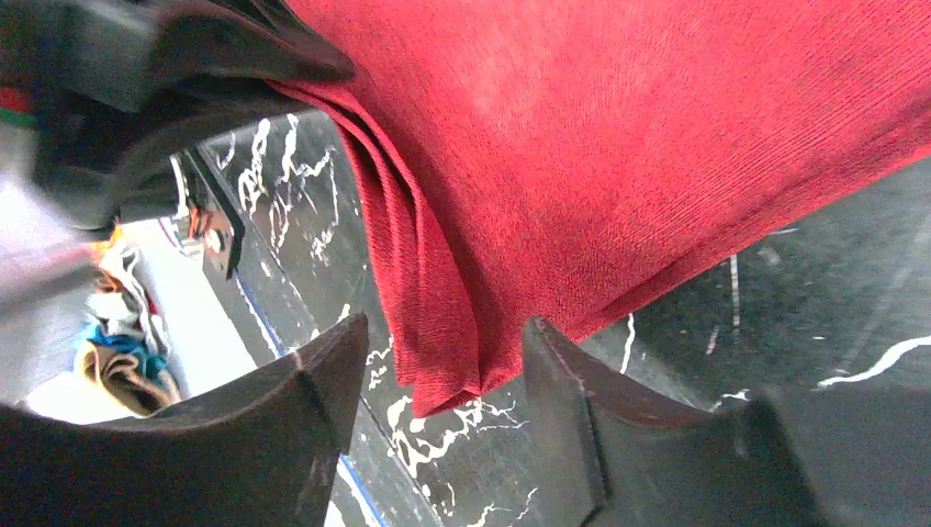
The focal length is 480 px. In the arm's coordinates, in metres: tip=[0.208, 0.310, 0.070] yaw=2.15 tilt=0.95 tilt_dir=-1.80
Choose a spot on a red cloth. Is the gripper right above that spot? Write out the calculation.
Red cloth: pixel (590, 139)
Where the gripper would land: (528, 293)
Gap right in the picture ~ 0.024 m
Gap up in the picture ~ 0.056 m
Picture right, in the arm's axes = (cos(yaw), sin(yaw)) = (cos(2.15), sin(2.15)) = (-0.547, 0.837)
Picture up, in the arm's axes = (-sin(yaw), cos(yaw)) = (-0.837, -0.547)
Move = gap right * picture right + gap up * picture up = 0.024 * (-0.547, 0.837) + 0.056 * (-0.837, -0.547) = (-0.060, -0.011) m
New position = tip + move = (0.208, 0.310) + (-0.060, -0.011) = (0.148, 0.299) m
Length of the move = sqrt((-0.060)**2 + (-0.011)**2) = 0.061 m
Lined up (within 0.02 m)? 0.061 >= 0.02, so no
